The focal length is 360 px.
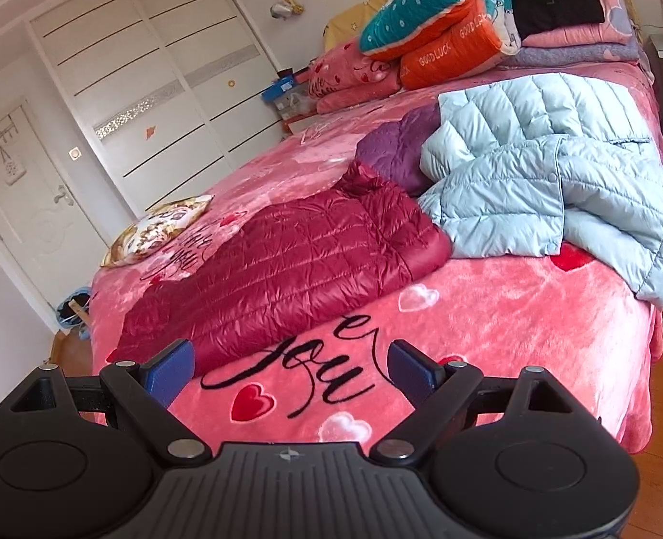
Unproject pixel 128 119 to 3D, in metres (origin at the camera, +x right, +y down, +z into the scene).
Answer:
(-1.389, -1.041, 2.022)

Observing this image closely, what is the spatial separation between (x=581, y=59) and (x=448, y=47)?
490 millimetres

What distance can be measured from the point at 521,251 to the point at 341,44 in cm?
167.9

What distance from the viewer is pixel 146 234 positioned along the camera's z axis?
3.324 feet

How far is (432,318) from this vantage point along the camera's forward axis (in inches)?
13.69

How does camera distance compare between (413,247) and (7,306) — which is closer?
(413,247)

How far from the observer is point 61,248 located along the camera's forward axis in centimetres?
221.2

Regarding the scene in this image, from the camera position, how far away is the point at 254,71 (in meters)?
2.513

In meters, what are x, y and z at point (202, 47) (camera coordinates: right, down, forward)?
(-0.959, -1.694, 2.216)

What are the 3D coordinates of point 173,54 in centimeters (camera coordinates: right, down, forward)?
(-113.7, -159.4, 209.9)

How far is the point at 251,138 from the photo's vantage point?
2615 millimetres

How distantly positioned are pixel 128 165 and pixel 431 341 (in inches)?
96.12

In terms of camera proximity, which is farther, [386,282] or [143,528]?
[386,282]

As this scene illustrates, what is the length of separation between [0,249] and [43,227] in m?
0.441

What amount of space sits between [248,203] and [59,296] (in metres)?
2.310

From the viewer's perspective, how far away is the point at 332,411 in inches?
11.95

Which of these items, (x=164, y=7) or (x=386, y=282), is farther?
(x=164, y=7)

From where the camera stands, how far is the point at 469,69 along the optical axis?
1091 millimetres

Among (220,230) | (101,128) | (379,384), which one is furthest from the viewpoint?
(101,128)

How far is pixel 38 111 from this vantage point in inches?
73.46

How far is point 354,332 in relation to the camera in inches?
14.99

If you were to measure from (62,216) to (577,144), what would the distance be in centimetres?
301.3

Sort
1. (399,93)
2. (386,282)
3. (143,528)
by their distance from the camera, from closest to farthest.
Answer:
1. (143,528)
2. (386,282)
3. (399,93)
